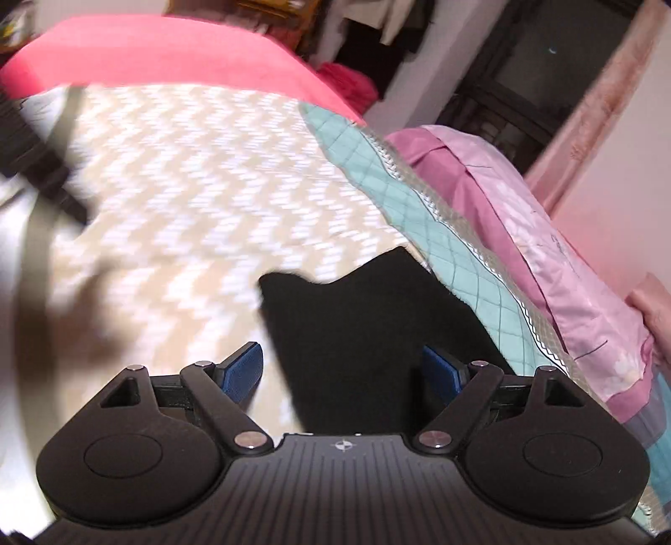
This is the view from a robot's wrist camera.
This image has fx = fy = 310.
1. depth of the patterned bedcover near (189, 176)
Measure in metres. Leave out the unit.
0.224
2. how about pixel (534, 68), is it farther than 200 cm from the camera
no
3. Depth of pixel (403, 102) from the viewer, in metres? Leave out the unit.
1.680
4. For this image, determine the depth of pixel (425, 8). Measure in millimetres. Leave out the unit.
1271
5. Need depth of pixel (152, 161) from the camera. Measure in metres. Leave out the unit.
0.212
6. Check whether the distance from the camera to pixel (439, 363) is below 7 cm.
no
